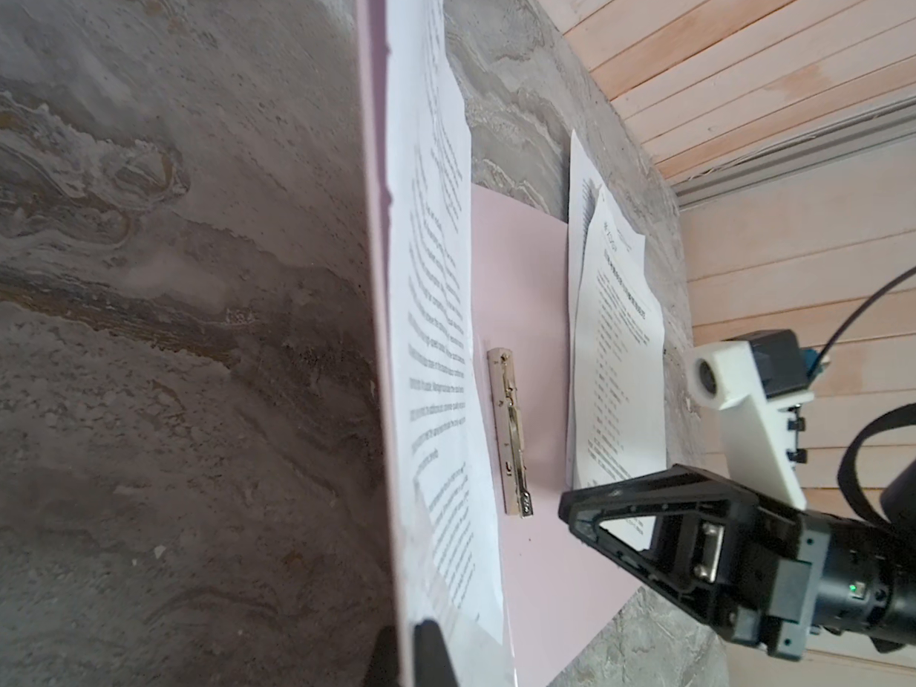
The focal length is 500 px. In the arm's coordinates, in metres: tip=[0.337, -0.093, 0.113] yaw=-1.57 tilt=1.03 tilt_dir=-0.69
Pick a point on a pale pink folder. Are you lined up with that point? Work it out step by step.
Pale pink folder: pixel (567, 589)
Spot straight below the gripper: (171, 595)
Gap right in the image ~ 0.285 m
Gap up in the image ~ -0.029 m
Image right, in the arm's axes = (cos(yaw), sin(yaw)) = (cos(-1.57), sin(-1.57)) = (0.001, -1.000)
Image up, in the arm's axes = (-sin(yaw), cos(yaw)) = (1.000, 0.001)
Move = gap right * image right + gap up * image up = 0.285 * (0.001, -1.000) + (-0.029) * (1.000, 0.001) = (-0.029, -0.285) m
New position = tip + move = (0.337, -0.093) + (-0.029, -0.285) = (0.308, -0.378) m
Length of the move = sqrt((-0.029)**2 + (-0.285)**2) = 0.286 m
Lined up (within 0.02 m)? 0.286 >= 0.02, so no
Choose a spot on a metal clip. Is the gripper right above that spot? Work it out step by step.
Metal clip: pixel (498, 357)
Spot straight below the gripper: (171, 595)
Gap right in the image ~ 0.193 m
Gap up in the image ~ 0.112 m
Image right, in the arm's axes = (cos(yaw), sin(yaw)) = (cos(-1.57), sin(-1.57)) = (0.001, -1.000)
Image up, in the arm's axes = (-sin(yaw), cos(yaw)) = (1.000, 0.001)
Move = gap right * image right + gap up * image up = 0.193 * (0.001, -1.000) + 0.112 * (1.000, 0.001) = (0.112, -0.193) m
New position = tip + move = (0.337, -0.093) + (0.112, -0.193) = (0.449, -0.286) m
Length of the move = sqrt(0.112**2 + (-0.193)**2) = 0.223 m
Lined up (within 0.02 m)? 0.223 >= 0.02, so no
